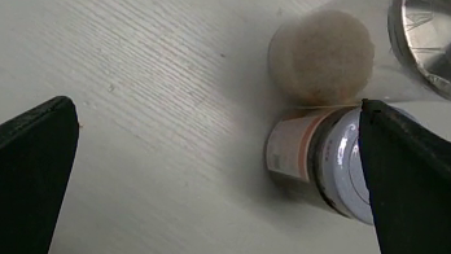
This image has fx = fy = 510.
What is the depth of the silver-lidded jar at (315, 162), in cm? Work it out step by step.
True size ≈ 5.5 cm
Edge pixels: (309, 111), (321, 207)
Size in the image = √((321 - 309)² + (207 - 111)²) = 97 px
Depth = focal length · true size / size in the image = 510 · 5.5 / 97 = 28.9 cm
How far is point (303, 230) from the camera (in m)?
0.339
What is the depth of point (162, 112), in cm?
32.0
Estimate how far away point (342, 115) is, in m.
0.262
